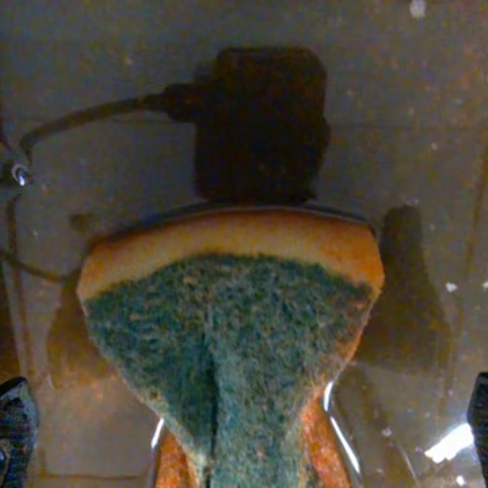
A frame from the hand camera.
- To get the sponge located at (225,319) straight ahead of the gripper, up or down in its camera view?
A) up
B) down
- A
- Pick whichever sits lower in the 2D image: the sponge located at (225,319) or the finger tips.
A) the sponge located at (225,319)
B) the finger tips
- B
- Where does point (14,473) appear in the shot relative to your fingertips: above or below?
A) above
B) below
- B
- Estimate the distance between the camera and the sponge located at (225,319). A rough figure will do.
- 3 in.
